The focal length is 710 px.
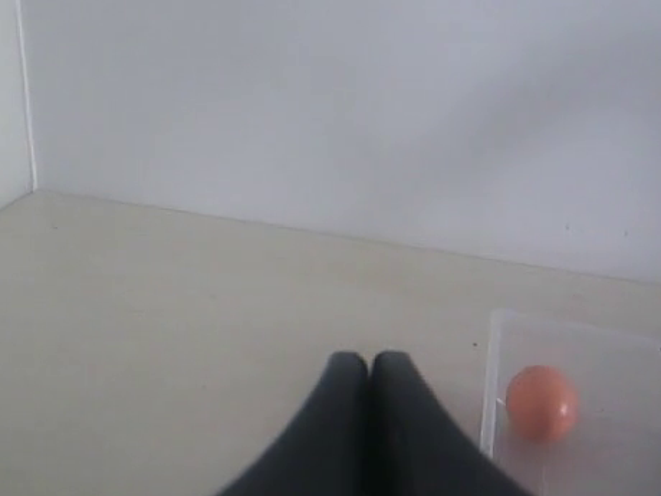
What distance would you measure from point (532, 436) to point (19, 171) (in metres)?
0.581

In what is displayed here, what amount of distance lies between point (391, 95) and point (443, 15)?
8.5cm

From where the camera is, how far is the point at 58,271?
2.063 ft

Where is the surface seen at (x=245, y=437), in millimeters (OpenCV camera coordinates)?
(-52, 116, 441)

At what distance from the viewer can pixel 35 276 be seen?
0.615m

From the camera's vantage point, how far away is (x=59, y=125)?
749 mm

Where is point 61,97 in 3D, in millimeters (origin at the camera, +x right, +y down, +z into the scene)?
(-269, -152, 735)

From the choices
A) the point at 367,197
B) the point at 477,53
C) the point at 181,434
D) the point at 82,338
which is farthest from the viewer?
the point at 367,197

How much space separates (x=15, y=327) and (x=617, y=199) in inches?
20.52

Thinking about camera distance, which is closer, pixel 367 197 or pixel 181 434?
pixel 181 434

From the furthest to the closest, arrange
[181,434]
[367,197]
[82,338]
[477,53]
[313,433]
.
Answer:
1. [367,197]
2. [477,53]
3. [82,338]
4. [181,434]
5. [313,433]

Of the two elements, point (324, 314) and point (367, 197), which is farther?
point (367, 197)

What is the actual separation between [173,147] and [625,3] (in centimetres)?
44.5

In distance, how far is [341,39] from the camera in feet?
2.114

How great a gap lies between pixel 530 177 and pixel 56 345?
42.9 centimetres

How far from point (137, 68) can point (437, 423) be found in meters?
0.674

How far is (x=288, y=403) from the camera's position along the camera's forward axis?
1.558 ft

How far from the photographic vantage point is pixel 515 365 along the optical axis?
1.737 ft

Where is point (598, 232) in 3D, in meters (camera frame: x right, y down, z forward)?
(0.258, -0.015, 0.666)

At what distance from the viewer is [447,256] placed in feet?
2.317

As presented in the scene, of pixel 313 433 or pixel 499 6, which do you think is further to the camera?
pixel 499 6

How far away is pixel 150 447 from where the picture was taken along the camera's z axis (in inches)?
16.89

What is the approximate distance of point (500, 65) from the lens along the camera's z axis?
24.46 inches
